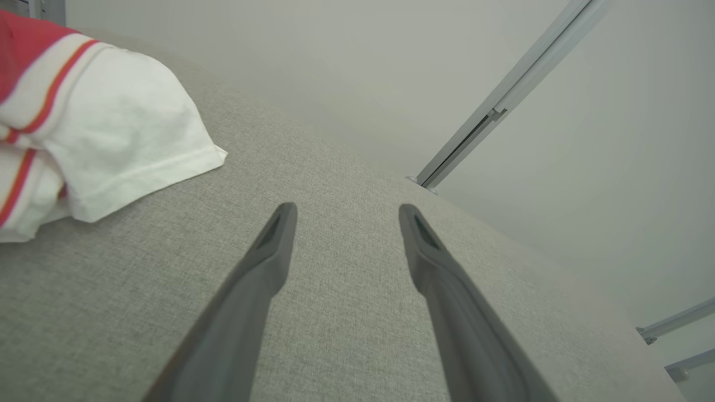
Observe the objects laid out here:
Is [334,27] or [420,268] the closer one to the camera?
[420,268]

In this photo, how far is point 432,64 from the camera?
59.7cm

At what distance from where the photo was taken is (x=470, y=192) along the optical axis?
2.533 ft

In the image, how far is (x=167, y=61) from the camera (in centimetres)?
32.7

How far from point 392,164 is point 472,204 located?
0.869ft

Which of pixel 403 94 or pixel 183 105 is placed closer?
pixel 183 105

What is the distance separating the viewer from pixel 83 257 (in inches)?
5.47

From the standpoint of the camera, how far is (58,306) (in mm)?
121

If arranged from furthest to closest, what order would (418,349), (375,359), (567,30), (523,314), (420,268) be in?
(567,30), (523,314), (418,349), (375,359), (420,268)

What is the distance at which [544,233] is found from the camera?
0.806 meters

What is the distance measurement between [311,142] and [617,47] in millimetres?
667

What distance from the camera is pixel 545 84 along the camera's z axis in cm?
59.5

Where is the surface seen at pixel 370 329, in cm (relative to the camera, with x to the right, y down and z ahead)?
(0.9, 9.8, 19.5)

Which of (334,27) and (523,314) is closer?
(523,314)

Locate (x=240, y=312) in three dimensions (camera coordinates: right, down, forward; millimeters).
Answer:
(-28, 29, 65)

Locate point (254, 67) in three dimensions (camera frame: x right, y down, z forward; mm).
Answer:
(-245, -300, 649)

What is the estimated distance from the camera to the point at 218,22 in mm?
602

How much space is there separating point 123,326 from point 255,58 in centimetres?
64.8

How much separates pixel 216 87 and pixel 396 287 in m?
0.309

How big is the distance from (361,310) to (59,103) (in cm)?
21.7

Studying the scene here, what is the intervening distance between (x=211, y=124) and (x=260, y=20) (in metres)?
0.448

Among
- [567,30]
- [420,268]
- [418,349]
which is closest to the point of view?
[420,268]

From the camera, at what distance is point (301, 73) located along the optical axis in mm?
642
